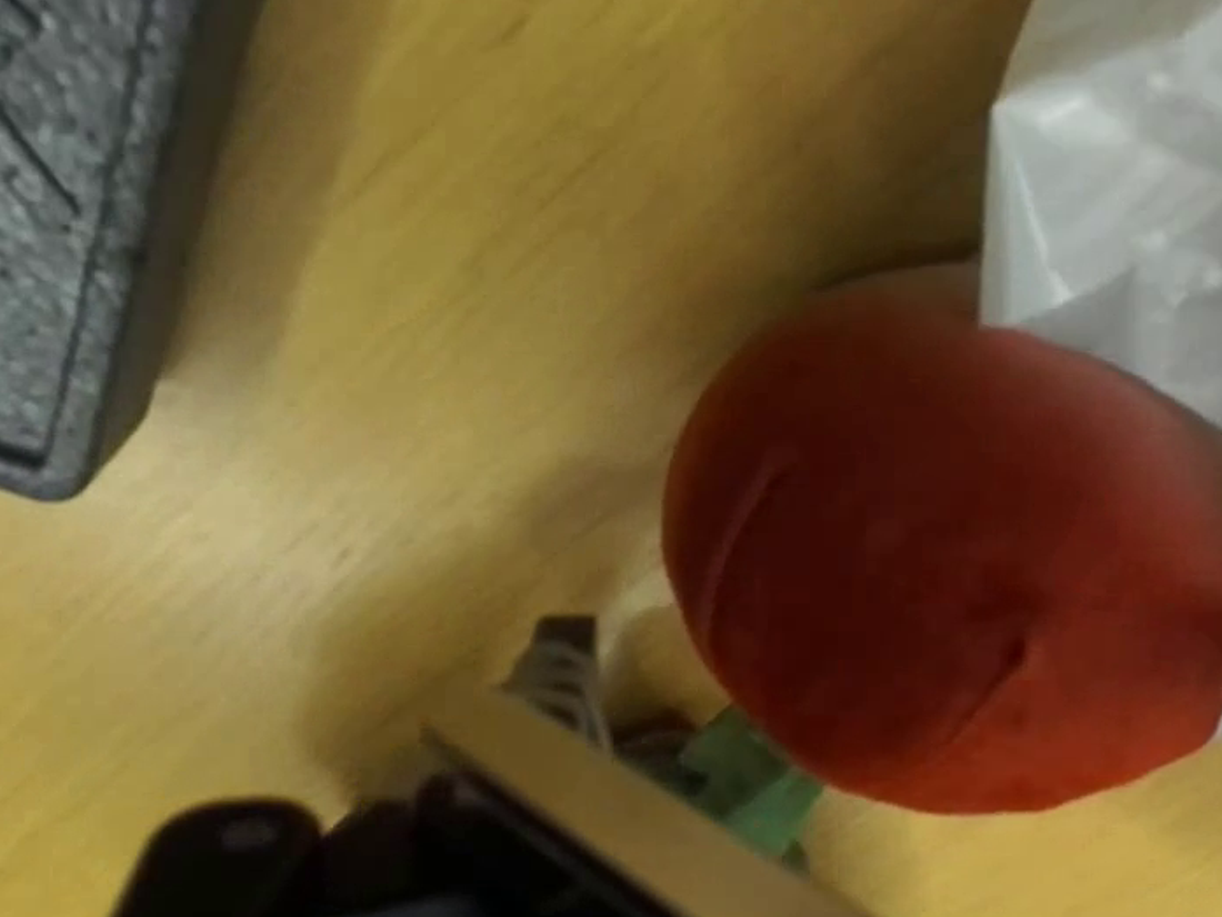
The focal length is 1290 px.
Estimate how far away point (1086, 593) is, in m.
0.155
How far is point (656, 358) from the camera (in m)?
0.211
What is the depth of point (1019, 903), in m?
0.292
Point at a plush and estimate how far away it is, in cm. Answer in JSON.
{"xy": [966, 526], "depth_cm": 15.6}
